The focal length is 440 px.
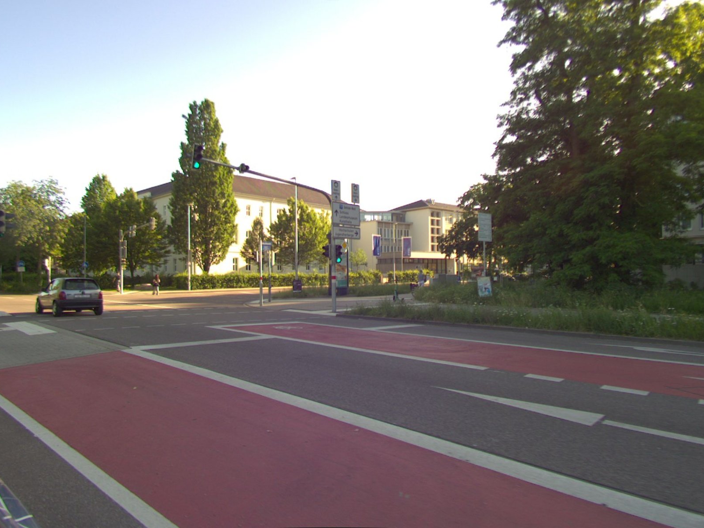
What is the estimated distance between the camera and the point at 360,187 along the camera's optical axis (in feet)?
68.7

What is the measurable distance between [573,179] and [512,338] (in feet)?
38.3

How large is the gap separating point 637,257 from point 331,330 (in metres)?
12.8

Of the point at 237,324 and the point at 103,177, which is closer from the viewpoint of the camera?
the point at 237,324

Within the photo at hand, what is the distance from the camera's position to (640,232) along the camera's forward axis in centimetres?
1835

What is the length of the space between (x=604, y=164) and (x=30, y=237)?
147 ft

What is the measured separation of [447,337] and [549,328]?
3.39 meters

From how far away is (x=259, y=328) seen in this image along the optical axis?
1265cm

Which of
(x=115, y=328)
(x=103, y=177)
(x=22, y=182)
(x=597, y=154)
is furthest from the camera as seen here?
(x=103, y=177)

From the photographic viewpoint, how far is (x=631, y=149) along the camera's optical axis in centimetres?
1697

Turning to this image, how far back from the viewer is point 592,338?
1156 cm

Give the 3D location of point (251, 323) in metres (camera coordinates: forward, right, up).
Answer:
(14.24, -3.29, -1.90)

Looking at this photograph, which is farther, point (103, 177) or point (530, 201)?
point (103, 177)

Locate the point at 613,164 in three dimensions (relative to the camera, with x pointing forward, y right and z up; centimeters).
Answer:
(1924, 1119, 416)

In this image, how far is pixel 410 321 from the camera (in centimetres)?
1549

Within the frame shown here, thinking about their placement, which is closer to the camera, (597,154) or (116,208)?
(597,154)

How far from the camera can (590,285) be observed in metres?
19.1

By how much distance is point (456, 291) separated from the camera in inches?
838

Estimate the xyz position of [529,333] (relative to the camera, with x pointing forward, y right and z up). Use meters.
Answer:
(12.59, 4.99, -1.91)

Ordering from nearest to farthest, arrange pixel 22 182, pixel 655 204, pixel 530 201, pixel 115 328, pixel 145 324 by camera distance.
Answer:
pixel 115 328
pixel 145 324
pixel 655 204
pixel 530 201
pixel 22 182

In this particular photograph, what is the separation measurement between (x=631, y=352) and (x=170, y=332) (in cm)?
1051

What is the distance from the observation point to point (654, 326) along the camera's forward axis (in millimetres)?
11278

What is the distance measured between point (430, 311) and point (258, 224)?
43.6 metres
